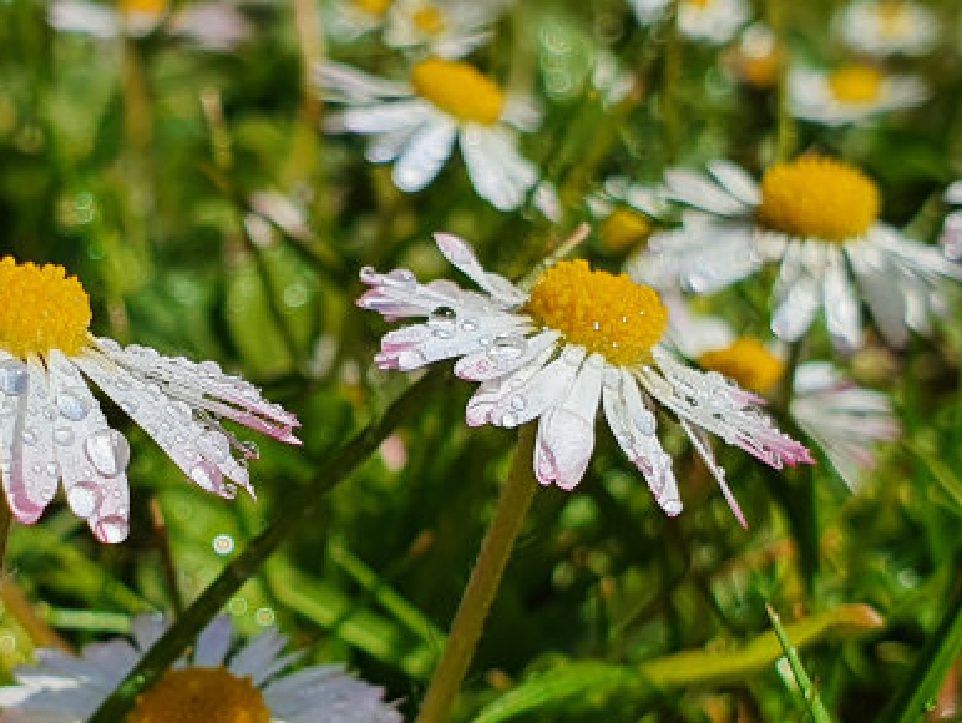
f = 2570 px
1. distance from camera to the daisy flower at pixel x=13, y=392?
Approx. 10.3 centimetres.
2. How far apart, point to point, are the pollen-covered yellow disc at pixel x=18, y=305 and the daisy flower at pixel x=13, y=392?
Approx. 0.5 centimetres.
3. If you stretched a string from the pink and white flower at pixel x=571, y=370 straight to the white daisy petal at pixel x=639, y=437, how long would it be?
Approx. 0.5 centimetres.
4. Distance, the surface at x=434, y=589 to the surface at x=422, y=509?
Approx. 0.8 centimetres.
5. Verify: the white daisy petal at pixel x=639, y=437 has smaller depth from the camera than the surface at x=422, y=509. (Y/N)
Y.
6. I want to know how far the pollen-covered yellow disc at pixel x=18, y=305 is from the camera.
Approx. 10.7 centimetres.
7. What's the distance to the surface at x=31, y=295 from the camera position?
Approx. 10.7 centimetres.
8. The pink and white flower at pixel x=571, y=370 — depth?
Approx. 11.4 centimetres.
